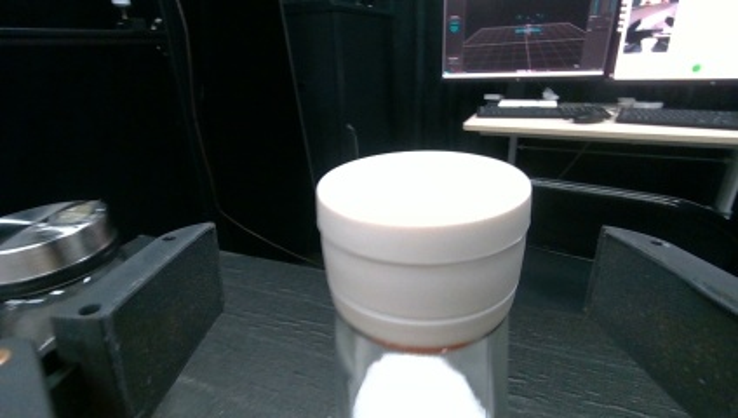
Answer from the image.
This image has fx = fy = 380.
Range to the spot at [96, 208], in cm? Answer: 18.2 centimeters
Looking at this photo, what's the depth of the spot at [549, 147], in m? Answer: 1.722 meters
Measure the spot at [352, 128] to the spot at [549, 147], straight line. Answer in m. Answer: 0.900 meters
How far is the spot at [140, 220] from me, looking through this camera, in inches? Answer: 49.4 inches
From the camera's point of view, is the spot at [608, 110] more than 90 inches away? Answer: no
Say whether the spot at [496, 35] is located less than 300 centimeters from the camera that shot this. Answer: yes
